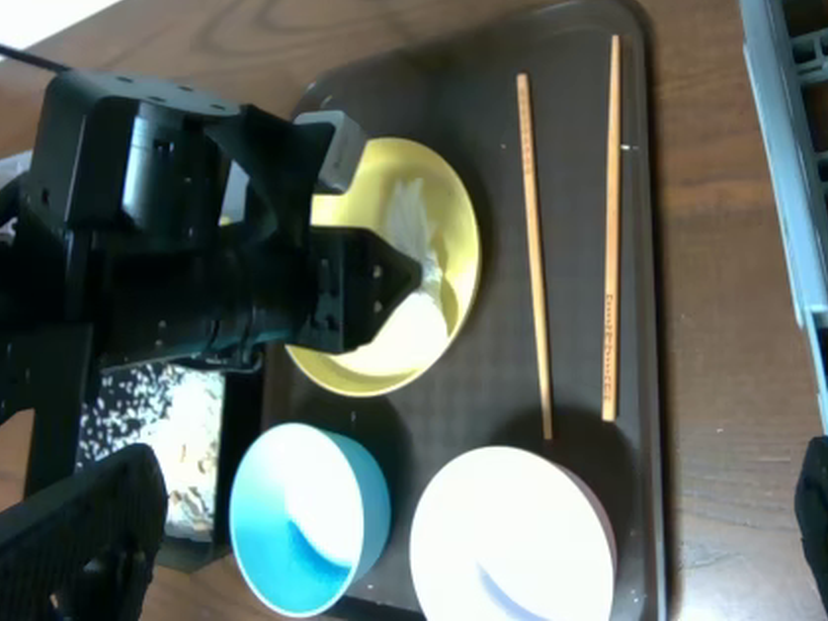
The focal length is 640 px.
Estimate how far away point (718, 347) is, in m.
0.35
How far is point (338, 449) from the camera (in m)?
0.42
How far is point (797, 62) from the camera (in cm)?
34.4
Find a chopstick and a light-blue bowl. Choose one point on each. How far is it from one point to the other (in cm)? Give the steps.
Chopstick: pixel (524, 88), depth ≈ 43.3 cm
Light-blue bowl: pixel (309, 503), depth ≈ 45.5 cm
Gap in the image plane ≈ 32.6 cm
Depth gap = 45.5 - 43.3 = 2.2 cm
Total distance = sqrt(gap in the image plane^2 + depth gap^2) = sqrt(32.6^2 + 2.2^2) = 32.7 cm
